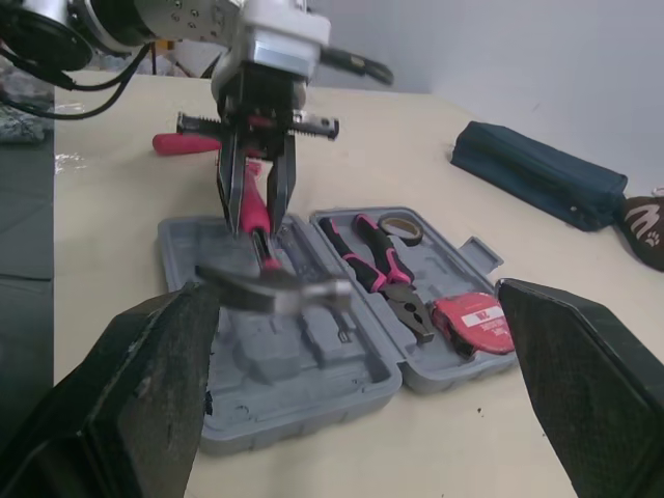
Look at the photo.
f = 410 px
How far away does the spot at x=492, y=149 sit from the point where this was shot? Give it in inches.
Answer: ~23.9 inches
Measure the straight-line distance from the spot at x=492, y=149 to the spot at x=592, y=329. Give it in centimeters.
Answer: ~59.5 centimeters
